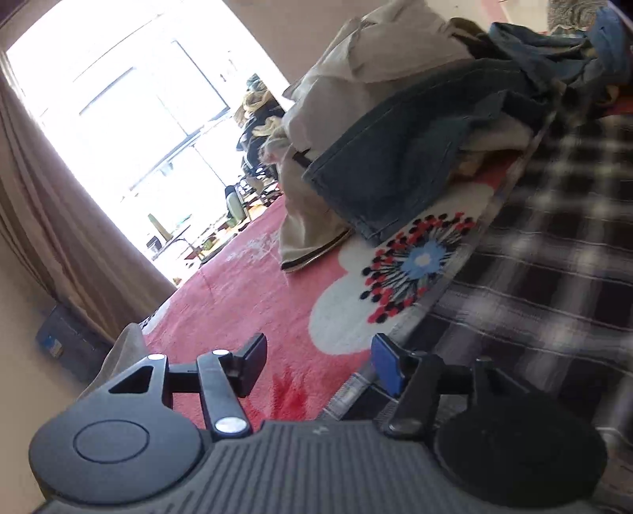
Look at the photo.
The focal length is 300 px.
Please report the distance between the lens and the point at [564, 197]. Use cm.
18.3 centimeters
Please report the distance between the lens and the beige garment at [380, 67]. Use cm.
26.5 centimeters
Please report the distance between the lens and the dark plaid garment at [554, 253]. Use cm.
16.0 centimeters
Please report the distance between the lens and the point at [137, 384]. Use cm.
7.8 centimeters
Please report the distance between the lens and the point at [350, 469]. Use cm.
4.8 centimeters
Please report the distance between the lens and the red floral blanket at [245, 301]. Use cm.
39.7 centimeters
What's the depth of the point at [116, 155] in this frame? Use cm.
241.5 centimeters
